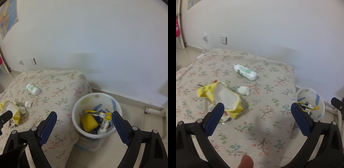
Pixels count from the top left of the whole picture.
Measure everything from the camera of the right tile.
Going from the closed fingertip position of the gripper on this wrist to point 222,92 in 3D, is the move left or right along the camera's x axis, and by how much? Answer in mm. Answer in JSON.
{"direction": "left", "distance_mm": 91}

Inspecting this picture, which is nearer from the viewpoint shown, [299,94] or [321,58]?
[299,94]

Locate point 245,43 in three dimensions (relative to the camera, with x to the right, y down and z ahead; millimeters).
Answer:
(-127, -348, 611)

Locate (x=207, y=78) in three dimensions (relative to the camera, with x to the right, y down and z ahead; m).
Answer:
(-0.237, -0.025, 0.299)

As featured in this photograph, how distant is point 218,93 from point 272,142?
200mm

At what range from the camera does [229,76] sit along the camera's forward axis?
324mm

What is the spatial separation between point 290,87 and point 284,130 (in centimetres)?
18.8

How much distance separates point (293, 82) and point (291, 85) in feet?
0.108

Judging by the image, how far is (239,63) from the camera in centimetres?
38.9

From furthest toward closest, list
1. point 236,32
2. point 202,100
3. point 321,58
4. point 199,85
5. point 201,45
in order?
1. point 201,45
2. point 236,32
3. point 321,58
4. point 199,85
5. point 202,100

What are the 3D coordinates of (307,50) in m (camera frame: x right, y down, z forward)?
(0.324, -0.224, 0.434)

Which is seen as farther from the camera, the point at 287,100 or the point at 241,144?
the point at 287,100

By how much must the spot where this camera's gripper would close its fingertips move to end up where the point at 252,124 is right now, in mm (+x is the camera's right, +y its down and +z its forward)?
(-18, 90, 81)

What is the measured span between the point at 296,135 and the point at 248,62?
1.645 ft

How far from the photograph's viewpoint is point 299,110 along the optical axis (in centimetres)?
8.7

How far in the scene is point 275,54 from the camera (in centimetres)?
57.0

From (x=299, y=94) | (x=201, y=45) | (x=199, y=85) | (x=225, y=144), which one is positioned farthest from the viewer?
(x=201, y=45)

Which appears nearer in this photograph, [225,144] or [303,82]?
[225,144]

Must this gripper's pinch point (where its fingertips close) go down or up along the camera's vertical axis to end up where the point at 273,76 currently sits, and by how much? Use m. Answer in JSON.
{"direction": "up", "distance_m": 0.063}

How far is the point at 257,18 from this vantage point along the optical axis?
1.398 feet

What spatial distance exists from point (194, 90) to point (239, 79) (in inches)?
8.04

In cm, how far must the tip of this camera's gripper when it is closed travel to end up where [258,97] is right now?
15.1

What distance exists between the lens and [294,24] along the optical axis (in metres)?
0.360

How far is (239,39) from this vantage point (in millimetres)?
603

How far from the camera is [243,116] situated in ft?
0.746

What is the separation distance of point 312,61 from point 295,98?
1.183 ft

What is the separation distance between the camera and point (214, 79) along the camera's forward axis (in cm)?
30.1
